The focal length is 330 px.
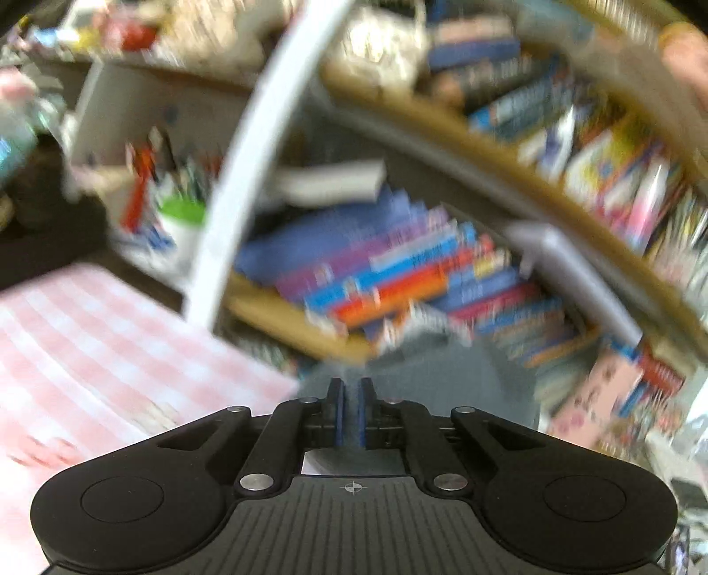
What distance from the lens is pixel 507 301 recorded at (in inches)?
15.61

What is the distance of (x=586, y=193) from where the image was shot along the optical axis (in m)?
0.34

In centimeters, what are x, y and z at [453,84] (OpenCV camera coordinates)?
(11.6, -26.0, 31.5)

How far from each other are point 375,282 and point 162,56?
0.45 m

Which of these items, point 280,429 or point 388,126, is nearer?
point 280,429

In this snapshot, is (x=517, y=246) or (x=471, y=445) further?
(x=517, y=246)

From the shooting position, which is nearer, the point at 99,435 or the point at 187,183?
the point at 99,435

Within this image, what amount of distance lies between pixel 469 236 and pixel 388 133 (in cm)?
17.1

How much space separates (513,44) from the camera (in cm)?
27.7

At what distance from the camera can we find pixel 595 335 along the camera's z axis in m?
0.39

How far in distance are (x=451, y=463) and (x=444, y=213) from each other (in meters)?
0.36

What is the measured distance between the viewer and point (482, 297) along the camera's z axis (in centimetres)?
40.1

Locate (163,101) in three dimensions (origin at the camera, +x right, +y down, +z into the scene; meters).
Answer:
(-0.419, -0.447, 0.533)

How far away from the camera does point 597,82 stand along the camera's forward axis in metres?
0.28

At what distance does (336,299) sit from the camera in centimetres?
41.7

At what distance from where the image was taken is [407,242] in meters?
0.39

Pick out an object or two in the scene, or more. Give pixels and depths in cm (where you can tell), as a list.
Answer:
- bookshelf (398, 283): 40.6 cm
- grey garment (421, 381)
- pink checked mat (111, 336): 26.5 cm

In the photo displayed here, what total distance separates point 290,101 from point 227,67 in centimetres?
13.0
